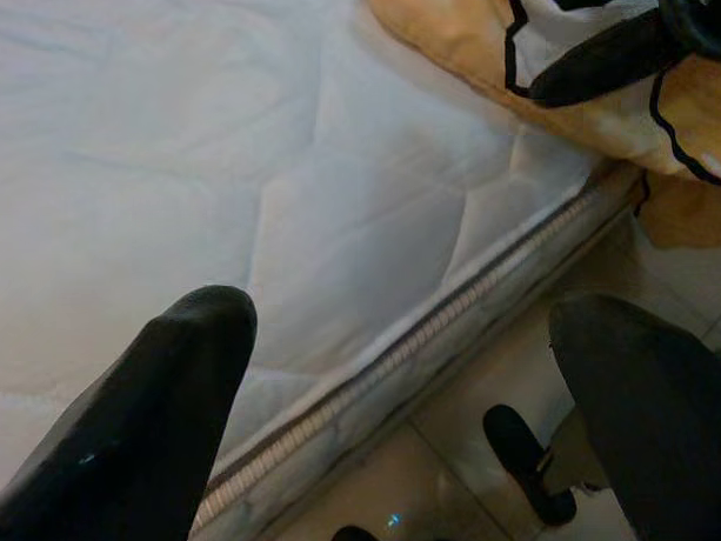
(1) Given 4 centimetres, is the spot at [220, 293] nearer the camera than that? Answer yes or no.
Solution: no
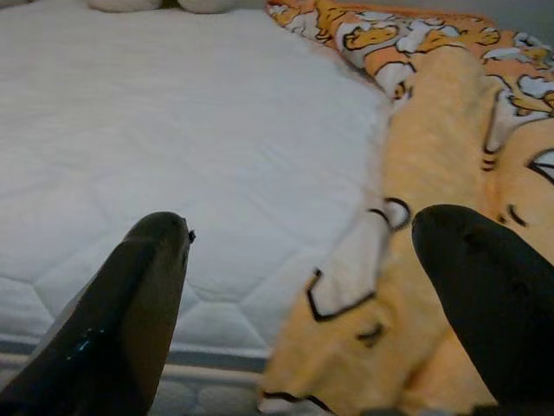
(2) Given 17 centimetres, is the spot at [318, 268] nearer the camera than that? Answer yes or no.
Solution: no
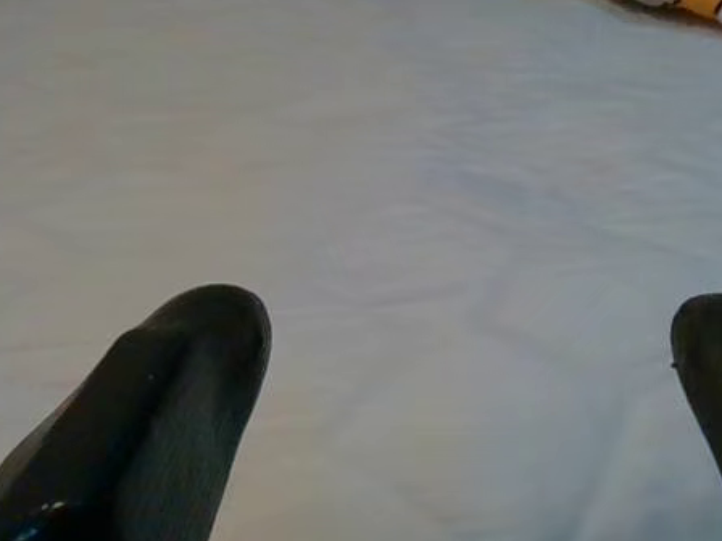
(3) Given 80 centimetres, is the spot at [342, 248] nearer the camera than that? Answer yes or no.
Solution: yes
